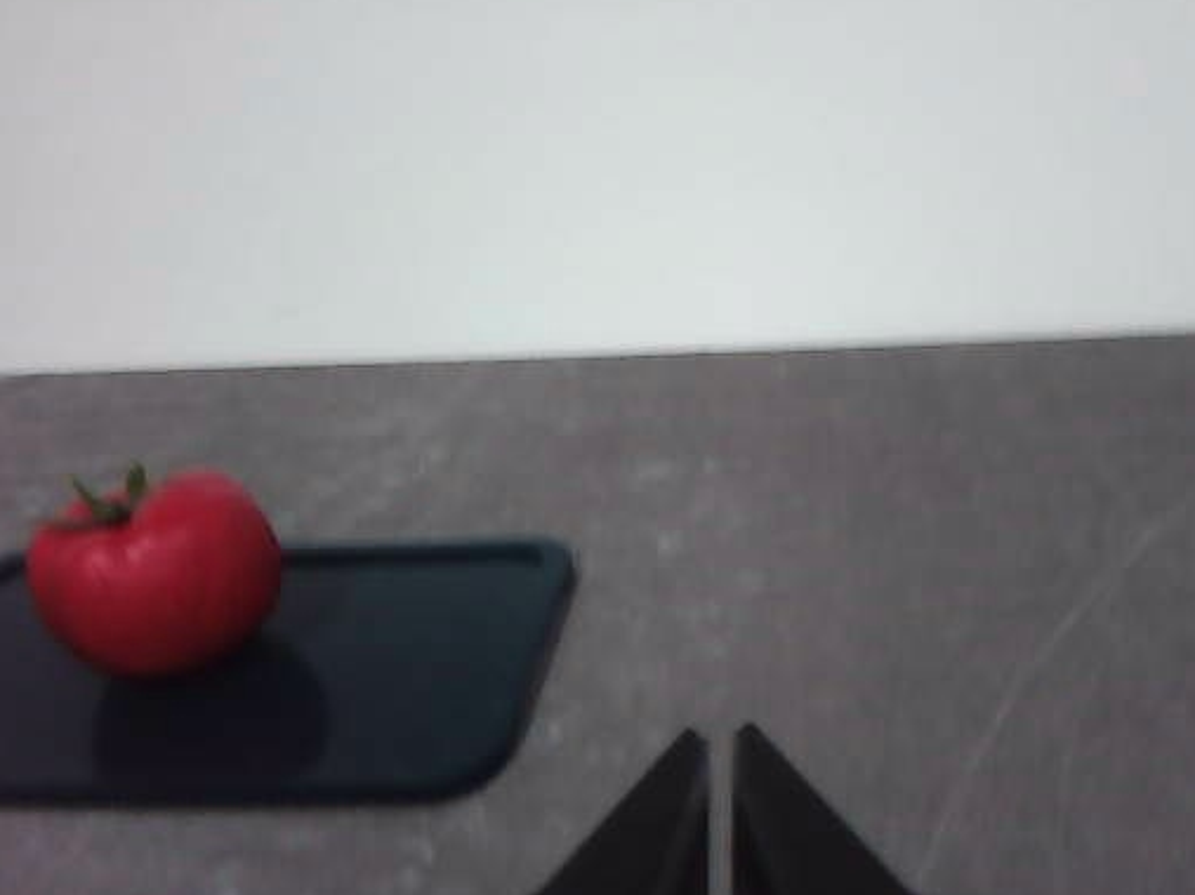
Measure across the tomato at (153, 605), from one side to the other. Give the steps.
Actual span ≈ 6.5 cm
Opposite edges: (153, 488), (153, 674)
Apparent span = 674 - 488 = 186 px
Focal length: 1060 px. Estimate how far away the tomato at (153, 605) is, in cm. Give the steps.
Depth = focal length × actual span / apparent span = 1060 × 6.5 / 186 = 37.0 cm
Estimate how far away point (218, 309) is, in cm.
72.3
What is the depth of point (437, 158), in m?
0.675
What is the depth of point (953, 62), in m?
0.637
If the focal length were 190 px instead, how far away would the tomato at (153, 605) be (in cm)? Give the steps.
Depth = focal length × actual span / apparent span = 190 × 6.5 / 186 = 6.6 cm
